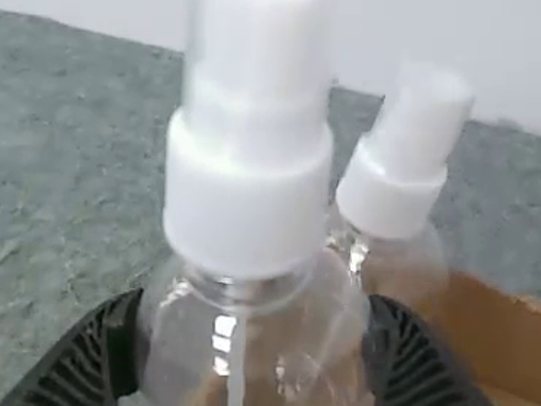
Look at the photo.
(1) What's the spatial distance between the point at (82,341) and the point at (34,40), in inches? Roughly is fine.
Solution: Approx. 14 in.
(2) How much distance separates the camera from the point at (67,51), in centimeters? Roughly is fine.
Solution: Approx. 40 cm.
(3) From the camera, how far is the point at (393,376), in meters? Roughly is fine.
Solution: Approx. 0.11 m.
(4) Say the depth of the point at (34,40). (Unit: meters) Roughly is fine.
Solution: Approx. 0.41 m.
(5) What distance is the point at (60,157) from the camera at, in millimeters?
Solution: Approx. 339 mm.
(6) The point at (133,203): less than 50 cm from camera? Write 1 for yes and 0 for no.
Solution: 1
